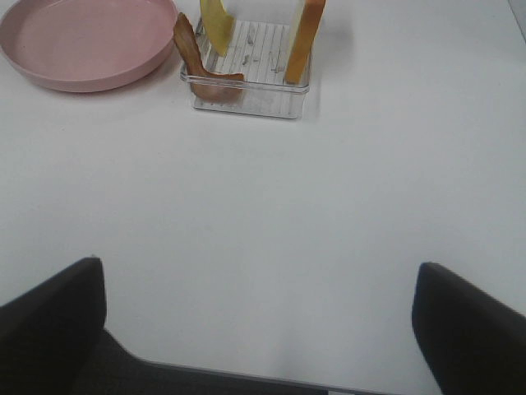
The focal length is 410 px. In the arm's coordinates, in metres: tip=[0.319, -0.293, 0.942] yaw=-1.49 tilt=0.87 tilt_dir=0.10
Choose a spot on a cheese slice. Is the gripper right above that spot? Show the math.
Cheese slice: pixel (304, 29)
Where the gripper would land: (263, 364)
Offset right in the picture ≈ 0.043 m
Offset up in the picture ≈ 0.307 m
Picture right, in the arm's axes = (cos(yaw), sin(yaw)) = (cos(-1.49), sin(-1.49)) = (0.081, -0.997)
Picture up, in the arm's axes = (-sin(yaw), cos(yaw)) = (0.997, 0.081)
Move = offset right × picture right + offset up × picture up = 0.043 × (0.081, -0.997) + 0.307 × (0.997, 0.081) = (0.310, -0.018) m
Goal = tip + move = (0.319, -0.293) + (0.310, -0.018) = (0.629, -0.311) m
Length of the move = √(0.310² + (-0.018)²) = 0.311 m
Lined up (within 0.02 m)? 0.311 ≥ 0.02, so no
